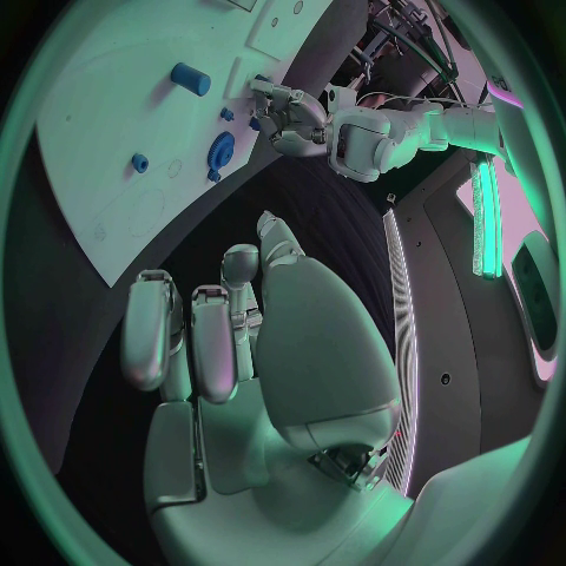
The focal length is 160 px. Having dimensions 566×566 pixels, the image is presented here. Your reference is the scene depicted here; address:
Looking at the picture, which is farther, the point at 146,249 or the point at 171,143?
the point at 146,249

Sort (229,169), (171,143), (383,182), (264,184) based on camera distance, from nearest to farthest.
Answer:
1. (171,143)
2. (229,169)
3. (264,184)
4. (383,182)

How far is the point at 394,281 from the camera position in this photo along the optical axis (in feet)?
5.434

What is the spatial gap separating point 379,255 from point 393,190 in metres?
1.612

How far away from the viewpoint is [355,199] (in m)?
1.920

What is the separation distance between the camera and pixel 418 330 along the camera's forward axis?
115.3cm

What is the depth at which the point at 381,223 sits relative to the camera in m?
2.378

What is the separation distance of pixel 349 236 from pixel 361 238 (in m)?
0.268

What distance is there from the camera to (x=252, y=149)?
0.368 meters

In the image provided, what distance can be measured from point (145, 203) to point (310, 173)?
1547 mm

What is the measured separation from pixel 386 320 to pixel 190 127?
5.465 feet

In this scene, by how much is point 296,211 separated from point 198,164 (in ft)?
2.896

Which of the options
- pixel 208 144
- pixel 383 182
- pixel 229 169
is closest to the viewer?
pixel 208 144

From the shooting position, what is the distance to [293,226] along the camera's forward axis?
0.930 metres

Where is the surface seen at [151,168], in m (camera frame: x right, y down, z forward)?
(-0.145, -0.106, 0.129)

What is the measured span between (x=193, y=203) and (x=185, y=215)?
26 millimetres

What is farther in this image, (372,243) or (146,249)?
(372,243)

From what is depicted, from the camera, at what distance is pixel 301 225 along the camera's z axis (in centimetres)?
99.7

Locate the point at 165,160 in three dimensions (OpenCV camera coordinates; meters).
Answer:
(-0.138, -0.120, 0.143)

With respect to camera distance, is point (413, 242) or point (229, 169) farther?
point (413, 242)

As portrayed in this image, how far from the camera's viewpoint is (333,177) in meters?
1.733

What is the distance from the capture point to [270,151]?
0.502 m

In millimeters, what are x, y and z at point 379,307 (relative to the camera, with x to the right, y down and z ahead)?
(919, 177, 1273)
